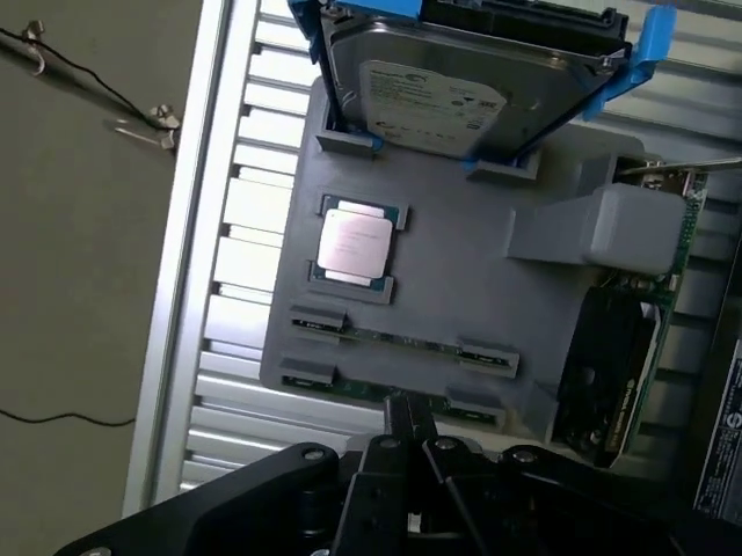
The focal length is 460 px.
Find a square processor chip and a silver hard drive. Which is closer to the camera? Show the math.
Square processor chip: pixel (354, 242), depth: about 28.3 cm
Silver hard drive: pixel (464, 99), depth: about 18.7 cm
Comparison: 18.7 < 28.3
Closer to the camera: silver hard drive
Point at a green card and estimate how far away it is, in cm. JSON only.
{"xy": [619, 371], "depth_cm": 23.1}
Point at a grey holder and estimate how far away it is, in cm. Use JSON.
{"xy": [464, 278], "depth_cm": 29.7}
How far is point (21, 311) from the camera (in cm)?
118.4
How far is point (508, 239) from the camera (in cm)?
29.4
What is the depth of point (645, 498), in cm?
8.6
